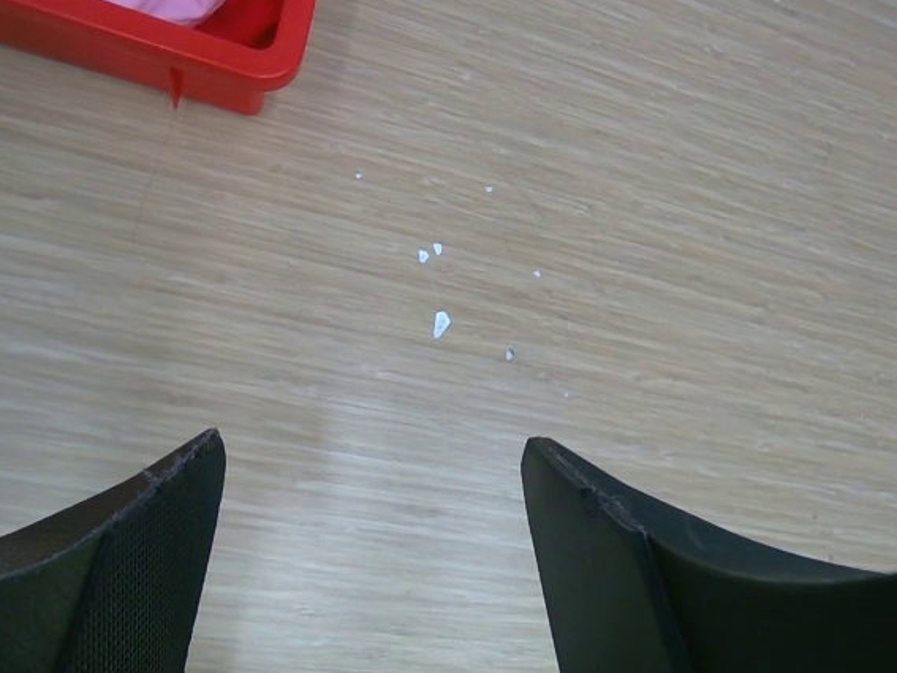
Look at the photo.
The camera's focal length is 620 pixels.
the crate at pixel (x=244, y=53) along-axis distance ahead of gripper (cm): 20
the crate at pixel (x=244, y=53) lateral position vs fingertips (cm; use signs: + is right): -6
